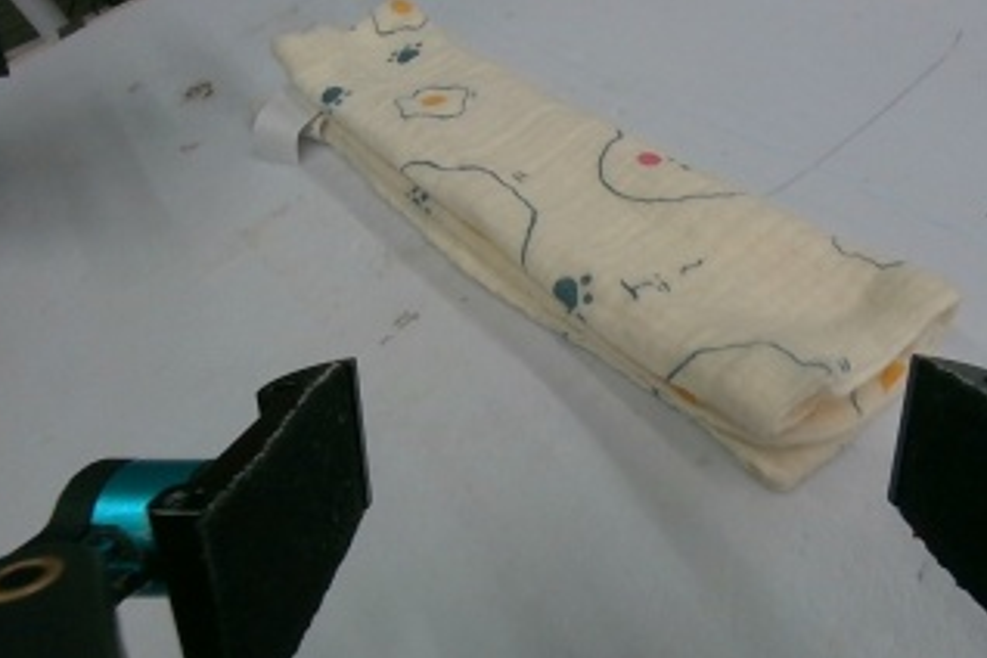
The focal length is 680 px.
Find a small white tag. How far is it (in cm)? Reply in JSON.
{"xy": [287, 113], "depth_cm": 29.7}
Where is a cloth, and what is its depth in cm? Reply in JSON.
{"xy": [749, 315], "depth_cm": 17.0}
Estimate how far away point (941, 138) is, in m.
0.23
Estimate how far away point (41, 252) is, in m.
0.30
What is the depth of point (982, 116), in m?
0.23
